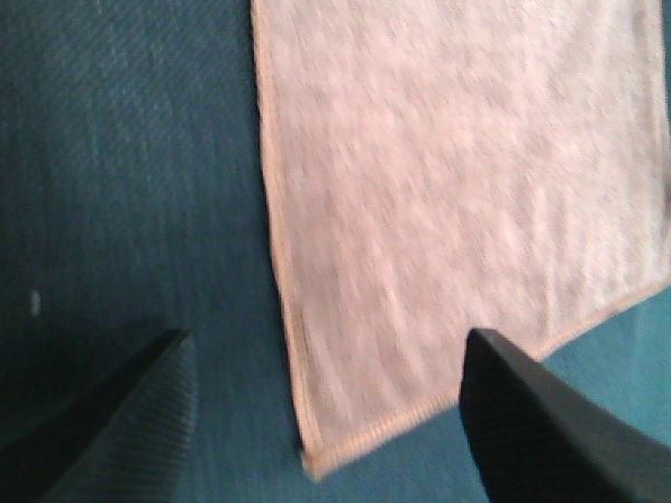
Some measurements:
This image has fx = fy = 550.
### Need depth of the surface at (133,478) from the camera.
87 mm.

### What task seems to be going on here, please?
The gripper seems to be approaching a corner of the cloth, perhaps to grasp or fold it.

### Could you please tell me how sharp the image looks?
Rather soft and slightly blurry

### Which lies at the greater depth: the surface at (591,386) or the surface at (542,143)?
The surface at (591,386).

### Is the surface at (473,203) nearer to the point the photo was taken from than the surface at (388,232)? Yes or no?
No.

### From where the camera sits, does the surface at (224,268) lie nearer than the towel at (455,193)? Yes or no?
Yes.

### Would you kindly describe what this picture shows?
A pale pink cloth with a stitched edge lies on a dark blue-green surface, with two dark gripper fingertips at the bottom of the view.

